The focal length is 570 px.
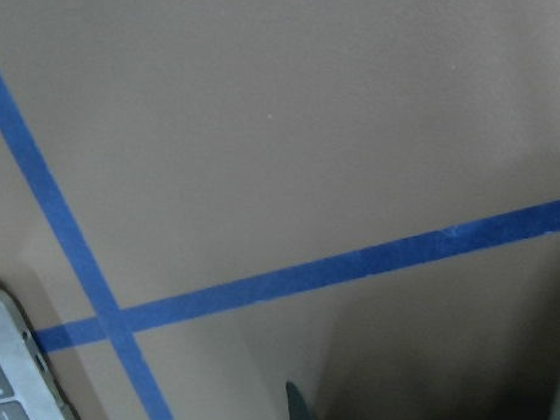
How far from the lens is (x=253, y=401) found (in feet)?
0.686

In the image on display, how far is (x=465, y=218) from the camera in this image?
171 mm

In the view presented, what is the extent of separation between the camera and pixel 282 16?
0.160 meters

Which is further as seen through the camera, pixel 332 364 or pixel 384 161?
pixel 332 364

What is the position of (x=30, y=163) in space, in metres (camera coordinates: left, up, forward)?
(0.084, 0.016, 0.190)

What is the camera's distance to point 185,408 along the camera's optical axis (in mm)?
216

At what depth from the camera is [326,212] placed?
17.8 cm

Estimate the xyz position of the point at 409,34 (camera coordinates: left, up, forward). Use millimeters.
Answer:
(-36, 48, 156)

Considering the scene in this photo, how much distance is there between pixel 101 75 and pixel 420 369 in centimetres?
14.2

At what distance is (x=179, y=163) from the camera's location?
181 millimetres

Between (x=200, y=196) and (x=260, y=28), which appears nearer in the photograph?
(x=260, y=28)

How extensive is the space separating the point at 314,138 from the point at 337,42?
1.14 inches

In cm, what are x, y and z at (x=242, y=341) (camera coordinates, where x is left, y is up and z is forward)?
(1.3, -4.6, 20.1)

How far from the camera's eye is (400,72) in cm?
16.0

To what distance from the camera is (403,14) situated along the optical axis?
154 mm

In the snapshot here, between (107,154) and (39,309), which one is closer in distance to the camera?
(107,154)

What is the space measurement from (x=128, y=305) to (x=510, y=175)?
0.445 feet

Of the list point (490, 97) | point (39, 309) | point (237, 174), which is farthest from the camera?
point (39, 309)

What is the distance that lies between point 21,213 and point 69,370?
0.213 feet

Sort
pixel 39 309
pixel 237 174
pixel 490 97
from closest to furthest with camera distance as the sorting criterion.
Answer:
pixel 490 97, pixel 237 174, pixel 39 309

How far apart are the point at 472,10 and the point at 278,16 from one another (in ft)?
0.173

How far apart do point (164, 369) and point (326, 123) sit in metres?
0.111

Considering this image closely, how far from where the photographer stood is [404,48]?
0.157 m
